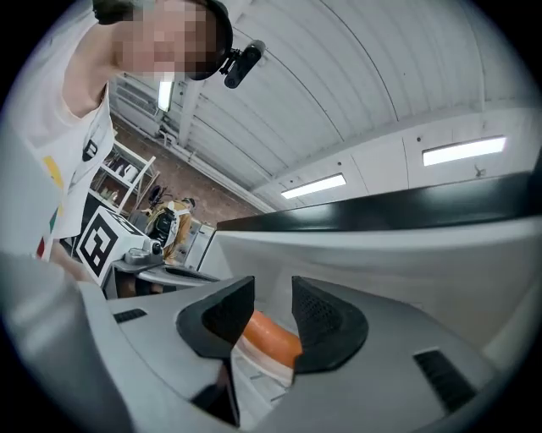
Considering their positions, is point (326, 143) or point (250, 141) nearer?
point (326, 143)

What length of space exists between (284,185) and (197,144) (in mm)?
2090

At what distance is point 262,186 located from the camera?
2.69 m

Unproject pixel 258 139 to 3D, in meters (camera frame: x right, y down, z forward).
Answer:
(-0.206, -1.203, 1.866)

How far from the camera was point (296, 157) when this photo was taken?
196.3cm

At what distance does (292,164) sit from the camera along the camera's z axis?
6.985ft

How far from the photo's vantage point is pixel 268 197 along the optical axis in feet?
11.14

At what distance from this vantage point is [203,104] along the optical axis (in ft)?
4.74

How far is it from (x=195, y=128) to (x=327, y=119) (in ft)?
7.38

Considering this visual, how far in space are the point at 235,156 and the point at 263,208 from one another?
141.1 cm

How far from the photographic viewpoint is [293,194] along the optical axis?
7.484 feet

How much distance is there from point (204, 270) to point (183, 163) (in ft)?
10.09

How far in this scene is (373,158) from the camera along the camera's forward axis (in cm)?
142.7

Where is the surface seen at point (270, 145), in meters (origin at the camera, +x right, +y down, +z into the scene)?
(-0.018, -1.118, 1.911)

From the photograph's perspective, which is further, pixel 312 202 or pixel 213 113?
pixel 312 202

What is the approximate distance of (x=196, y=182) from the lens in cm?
255.0
